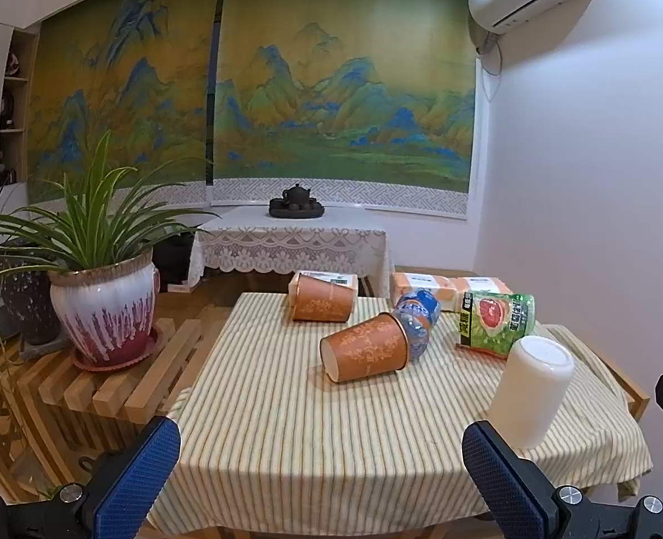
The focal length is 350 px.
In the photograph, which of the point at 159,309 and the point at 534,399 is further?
the point at 159,309

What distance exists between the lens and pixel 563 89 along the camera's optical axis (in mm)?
1068

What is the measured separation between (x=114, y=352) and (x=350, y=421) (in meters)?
0.32

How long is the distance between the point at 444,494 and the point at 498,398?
0.11m

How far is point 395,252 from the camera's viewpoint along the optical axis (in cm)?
200.8

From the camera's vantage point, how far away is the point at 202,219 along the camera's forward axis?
187.8cm

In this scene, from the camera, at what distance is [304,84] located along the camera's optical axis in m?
1.71

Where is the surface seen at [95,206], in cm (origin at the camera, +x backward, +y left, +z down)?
(-29.3, 24.1, -7.4)

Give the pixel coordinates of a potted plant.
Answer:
[105, 300]

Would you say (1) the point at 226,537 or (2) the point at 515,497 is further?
(1) the point at 226,537

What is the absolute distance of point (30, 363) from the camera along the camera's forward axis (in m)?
0.38

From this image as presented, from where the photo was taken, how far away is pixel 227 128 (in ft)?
5.79

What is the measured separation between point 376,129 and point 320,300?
1561 mm

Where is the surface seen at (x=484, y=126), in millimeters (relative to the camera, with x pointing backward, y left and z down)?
(-1788, -899, -875)

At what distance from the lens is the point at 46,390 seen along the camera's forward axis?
332mm

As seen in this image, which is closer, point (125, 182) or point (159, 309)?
point (159, 309)

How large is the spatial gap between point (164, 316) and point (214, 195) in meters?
0.91

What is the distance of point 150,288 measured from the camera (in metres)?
0.41
